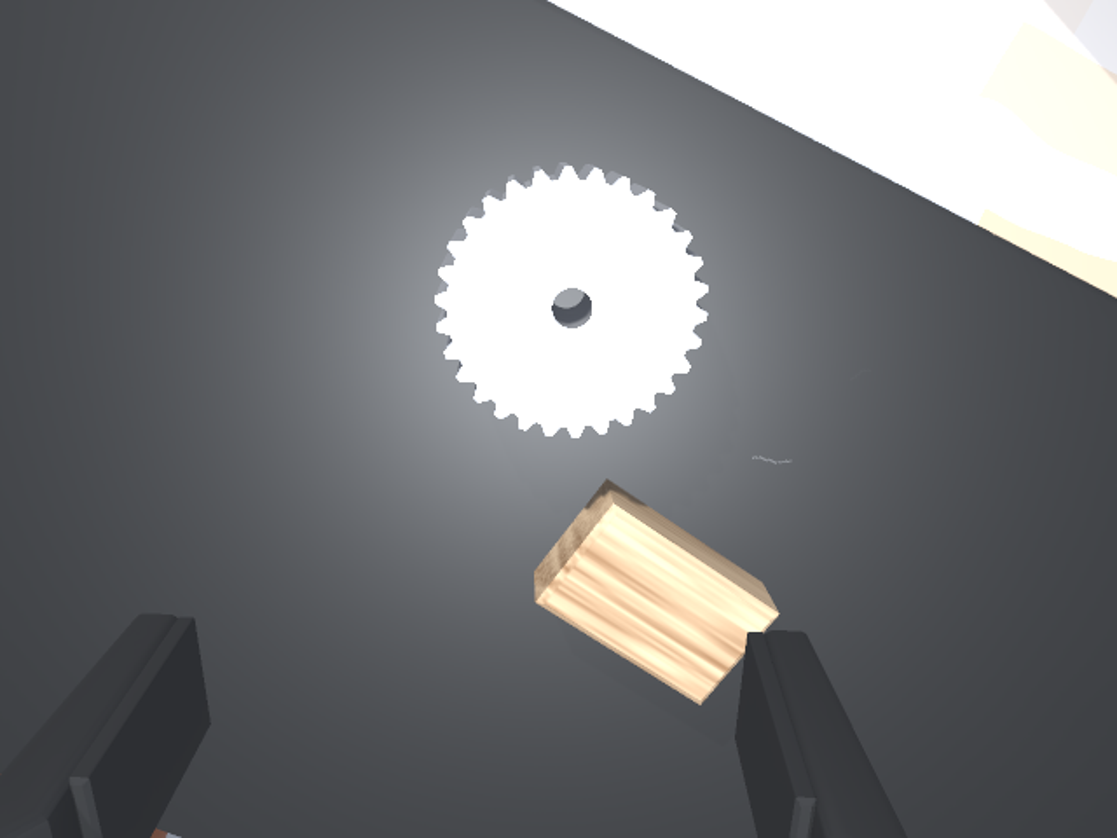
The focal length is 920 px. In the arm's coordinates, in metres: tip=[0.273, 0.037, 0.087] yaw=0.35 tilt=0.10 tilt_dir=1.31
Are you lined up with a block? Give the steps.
Block: pixel (651, 592)
Going straight down, the gripper lands at: (490, 429)
Error right in the image ≈ 0.033 m
Error up in the image ≈ -0.029 m
Image right, in the arm's axes = (cos(yaw), sin(yaw)) = (cos(0.35), sin(0.35)) = (0.939, 0.343)
Image up, in the arm's axes = (-sin(yaw), cos(yaw)) = (-0.343, 0.939)
Move = error right · image right + error up · image up = 0.033 · (0.939, 0.343) + (-0.029) · (-0.343, 0.939) = (0.041, -0.016) m
Target = tip + move = (0.273, 0.037) + (0.041, -0.016) = (0.314, 0.021) m
Length of the move = √(0.041² + (-0.016)²) = 0.044 m
Lined up (within 0.02 m)? 0.044 ≥ 0.02, so no
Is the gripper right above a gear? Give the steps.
Gear: pixel (583, 339)
Going straight down, the gripper lands at: (490, 429)
Error right in the image ≈ 0.017 m
Error up in the image ≈ 0.024 m
Image right, in the arm's axes = (cos(yaw), sin(yaw)) = (cos(0.35), sin(0.35)) = (0.939, 0.343)
Image up, in the arm's axes = (-sin(yaw), cos(yaw)) = (-0.343, 0.939)
Move = error right · image right + error up · image up = 0.017 · (0.939, 0.343) + 0.024 · (-0.343, 0.939) = (0.008, 0.028) m
Target = tip + move = (0.273, 0.037) + (0.008, 0.028) = (0.281, 0.065) m
Length of the move = √(0.008² + 0.028²) = 0.029 m
Lined up (within 0.02 m)? 0.029 ≥ 0.02, so no
